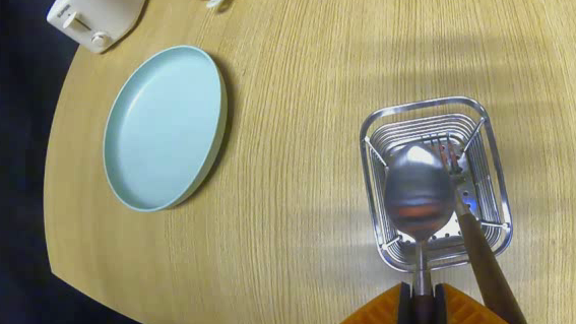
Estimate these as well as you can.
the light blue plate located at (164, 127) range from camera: 40.1cm
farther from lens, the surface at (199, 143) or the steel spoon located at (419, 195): the surface at (199, 143)
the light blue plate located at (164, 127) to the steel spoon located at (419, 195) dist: 34.1cm
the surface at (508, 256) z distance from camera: 22.1cm
